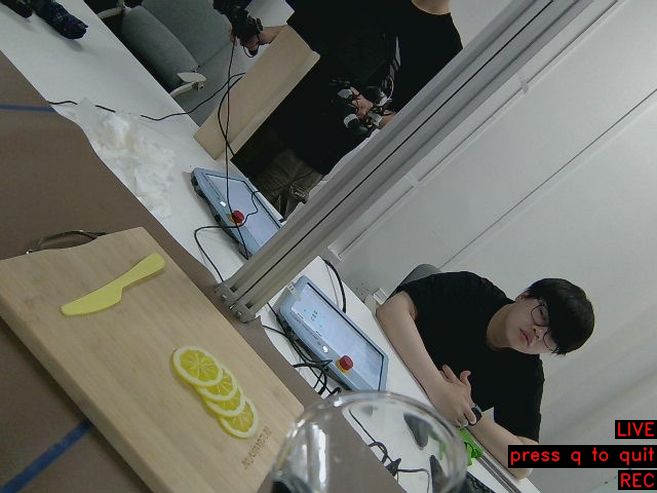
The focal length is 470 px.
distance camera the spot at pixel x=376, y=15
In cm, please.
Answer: 114.2 cm
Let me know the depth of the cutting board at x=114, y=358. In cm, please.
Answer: 45.9 cm
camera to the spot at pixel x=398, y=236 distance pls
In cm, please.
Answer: 255.8 cm
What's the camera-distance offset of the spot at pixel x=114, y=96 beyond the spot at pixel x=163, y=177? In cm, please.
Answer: 14.9 cm
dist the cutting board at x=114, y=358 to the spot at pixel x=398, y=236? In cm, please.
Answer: 218.3 cm
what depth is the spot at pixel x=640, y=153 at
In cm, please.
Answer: 220.7 cm
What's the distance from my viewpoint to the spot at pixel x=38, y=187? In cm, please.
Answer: 57.1 cm
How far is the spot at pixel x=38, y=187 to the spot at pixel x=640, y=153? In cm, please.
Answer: 245.7 cm
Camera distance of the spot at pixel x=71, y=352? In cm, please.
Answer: 42.9 cm
